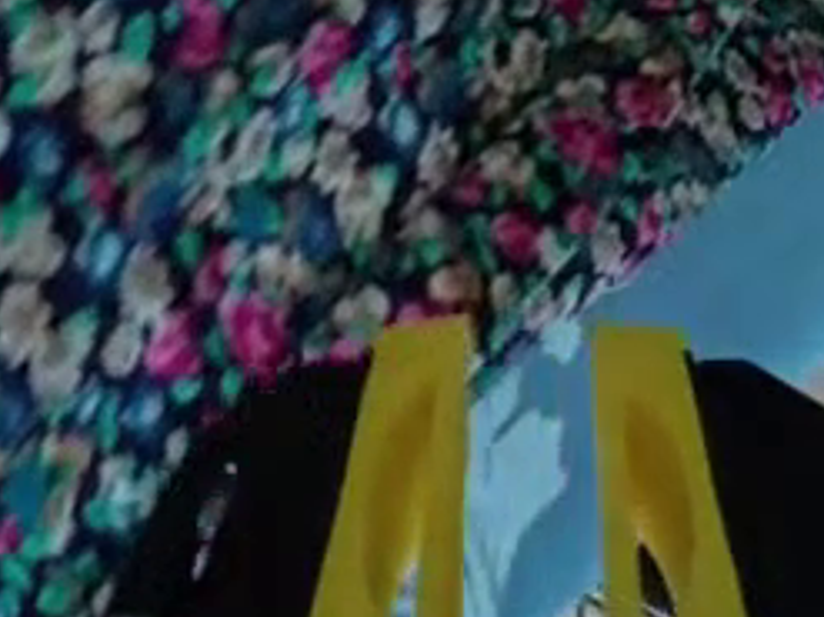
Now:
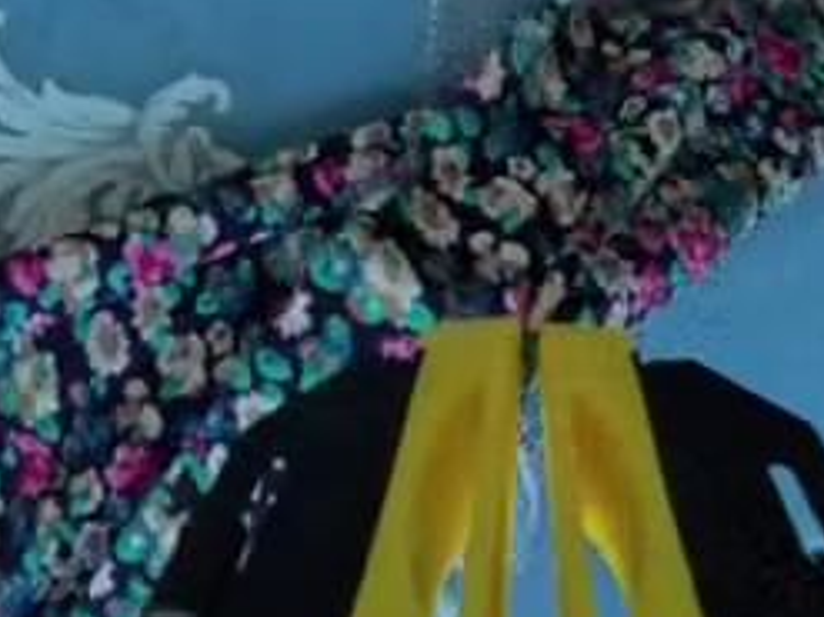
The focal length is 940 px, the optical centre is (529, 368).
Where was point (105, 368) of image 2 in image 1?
out of view
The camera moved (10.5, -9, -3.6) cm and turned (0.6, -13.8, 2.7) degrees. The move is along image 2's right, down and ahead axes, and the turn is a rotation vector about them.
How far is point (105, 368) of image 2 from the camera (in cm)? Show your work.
Same point in image 1: out of view, so can't triangulate
Estimated depth ≈ 23.4 cm
